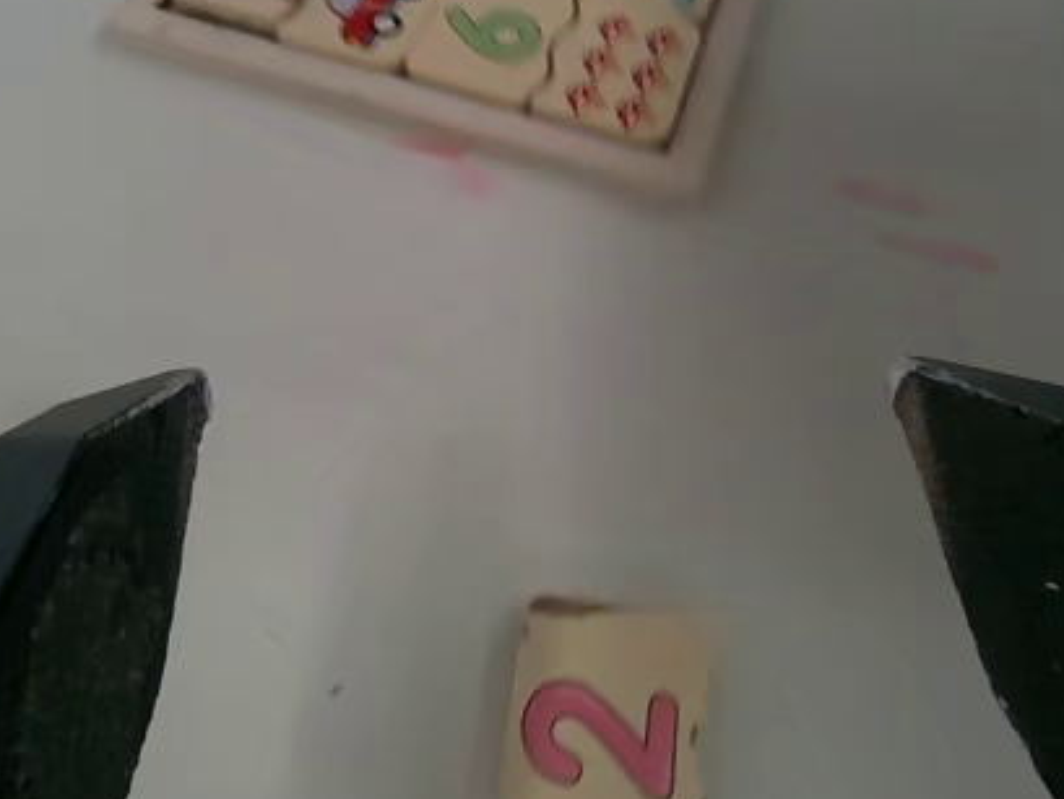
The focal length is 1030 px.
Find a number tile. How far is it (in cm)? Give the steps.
Position in the image: (599, 789)
Opposite edges: (505, 733), (702, 748)
Span in the image = sqrt((702 - 505)^2 + (748 - 733)^2) = 198 px
True span: about 2.7 cm
Distance = focal length * true span / span in the image = 1030 * 2.7 / 198 = 14.0 cm
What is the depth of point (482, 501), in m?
0.160
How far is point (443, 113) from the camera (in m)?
0.201
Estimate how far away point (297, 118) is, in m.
0.203
